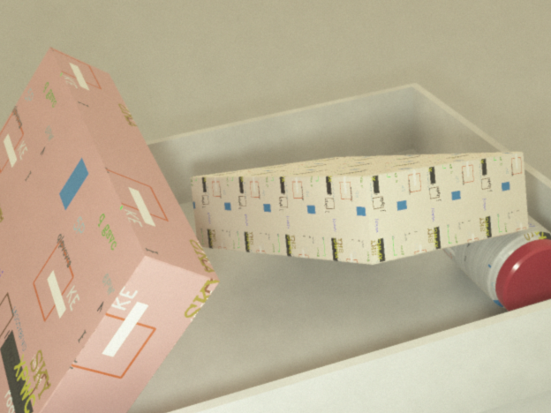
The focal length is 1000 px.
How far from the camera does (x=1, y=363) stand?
690 mm

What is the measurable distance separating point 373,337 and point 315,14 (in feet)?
2.626

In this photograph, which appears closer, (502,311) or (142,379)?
(142,379)

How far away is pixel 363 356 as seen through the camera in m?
0.660

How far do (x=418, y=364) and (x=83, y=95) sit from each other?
0.318 metres

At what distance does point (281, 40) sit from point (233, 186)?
648 mm

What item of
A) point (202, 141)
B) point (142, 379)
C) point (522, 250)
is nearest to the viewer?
point (142, 379)

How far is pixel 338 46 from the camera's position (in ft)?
4.499

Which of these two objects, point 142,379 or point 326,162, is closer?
point 142,379

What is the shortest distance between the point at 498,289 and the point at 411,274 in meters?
0.105

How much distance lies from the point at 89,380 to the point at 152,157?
0.598ft

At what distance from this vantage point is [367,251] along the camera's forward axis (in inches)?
26.77

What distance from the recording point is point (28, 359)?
0.660 meters

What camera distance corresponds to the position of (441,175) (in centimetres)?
71.5

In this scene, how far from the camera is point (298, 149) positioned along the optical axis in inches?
40.48

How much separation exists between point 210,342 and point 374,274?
0.162 metres

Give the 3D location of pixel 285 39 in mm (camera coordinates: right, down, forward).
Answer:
(14, -235, 1410)

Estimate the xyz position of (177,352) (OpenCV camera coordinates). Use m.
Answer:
(-0.078, 0.116, 0.796)

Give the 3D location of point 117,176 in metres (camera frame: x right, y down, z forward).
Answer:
(-0.104, -0.020, 0.664)

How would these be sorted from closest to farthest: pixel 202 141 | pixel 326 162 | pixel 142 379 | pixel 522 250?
pixel 142 379, pixel 522 250, pixel 326 162, pixel 202 141

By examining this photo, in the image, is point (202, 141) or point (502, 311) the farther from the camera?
point (202, 141)

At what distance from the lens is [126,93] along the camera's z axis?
1277 mm

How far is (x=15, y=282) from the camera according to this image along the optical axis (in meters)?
0.715
